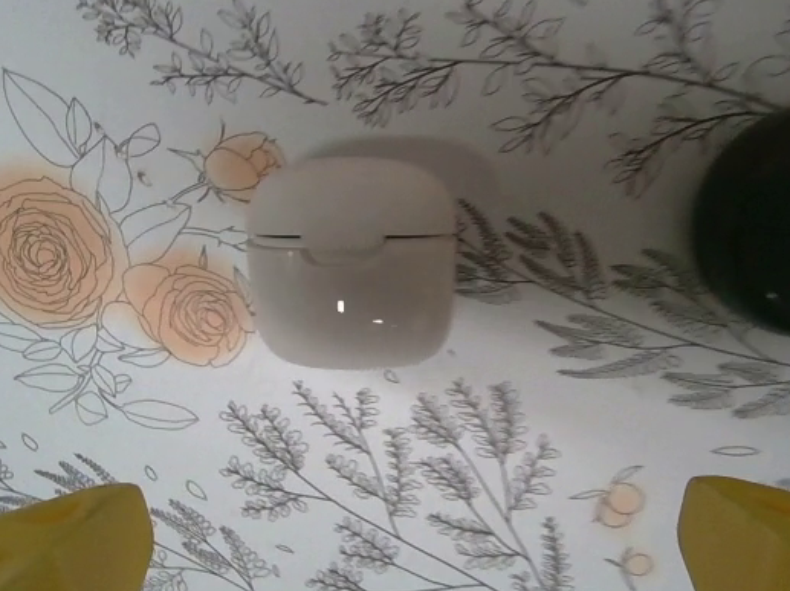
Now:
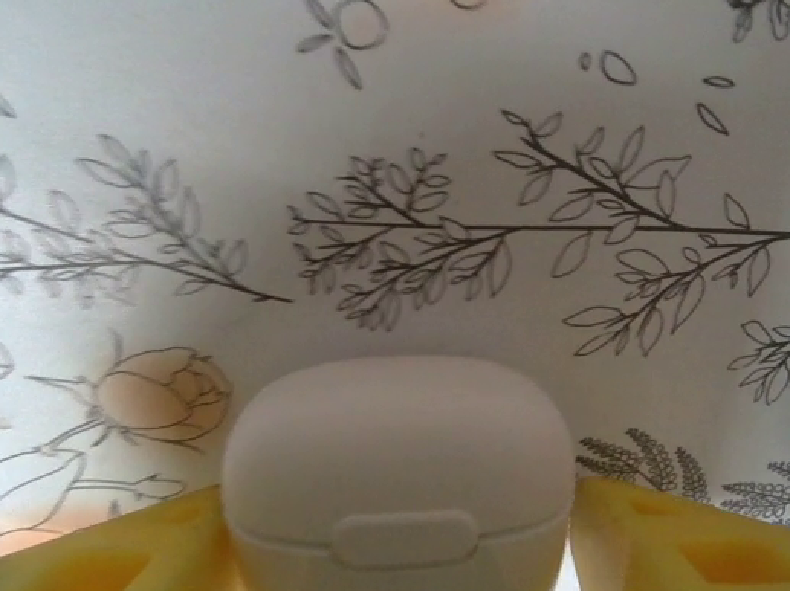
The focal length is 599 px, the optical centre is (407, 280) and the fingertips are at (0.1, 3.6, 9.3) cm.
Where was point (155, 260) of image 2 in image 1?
[251, 74]
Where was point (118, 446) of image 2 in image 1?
[212, 203]
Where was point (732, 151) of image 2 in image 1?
[589, 16]
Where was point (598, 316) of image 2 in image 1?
[513, 124]
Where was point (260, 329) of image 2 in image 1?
[306, 122]
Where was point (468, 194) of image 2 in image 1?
[431, 38]
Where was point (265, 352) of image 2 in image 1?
[308, 138]
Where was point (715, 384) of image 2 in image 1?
[597, 180]
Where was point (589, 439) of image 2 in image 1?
[513, 218]
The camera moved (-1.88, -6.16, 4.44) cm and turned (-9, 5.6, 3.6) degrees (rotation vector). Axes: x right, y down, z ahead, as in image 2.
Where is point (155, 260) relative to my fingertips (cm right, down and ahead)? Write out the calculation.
In image 1: (251, 74)
Lens distortion: small
Corrected for the turn = (251, 74) rotated by (9, -5.6, -3.6) degrees = (156, -34)
Disparity in y = -34 − 260 = -294 px
Pixels from centre = -34 − 280 = -314 px
Depth = (focal length × move down − pixels from centre × move ahead) / disparity = (599 × (-6.16) − (-314) × 4.44) / (-294) = (-3689.84 − (-1394.16)) / (-294) = -2295.68 / (-294) = 7.8 cm
Right of the camera = (x − centre x) × depth / focal length = (155 − 407) × 7.8 / 599 = -3.3 cm
Down from the camera = (y − centre y) × depth / focal length = (260 − 280) × 7.8 / 599 = -0.3 cm
From the fingertips = (right, down, depth) − fingertips = (-3.3, -0.3, 7.8) − (0.1, 3.6, 9.3) = (-3.4, -3.9, -1.5) cm
Between the fingers? no
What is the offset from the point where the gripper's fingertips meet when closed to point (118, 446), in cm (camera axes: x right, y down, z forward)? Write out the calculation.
In image 1: (212, 203)
Lens distortion: small
Corrected for the turn = (212, 203) rotated by (9, -5.6, -3.6) degrees = (129, 115)
Disparity in y = 115 − 446 = -331 px
Pixels from centre = 115 − 280 = -165 px
Depth = (focal length × move down − pixels from centre × move ahead) / disparity = (599 × (-6.16) − (-165) × 4.44) / (-331) = (-3689.84 − (-732.6)) / (-331) = -2957.24 / (-331) = 8.9 cm
Right of the camera = (x − centre x) × depth / focal length = (118 − 407) × 8.9 / 599 = -4.3 cm
Down from the camera = (y − centre y) × depth / focal length = (446 − 280) × 8.9 / 599 = 2.5 cm
From the fingertips = (right, down, depth) − fingertips = (-4.3, 2.5, 8.9) − (0.1, 3.6, 9.3) = (-4.4, -1.1, -0.4) cm
Between the fingers? maybe
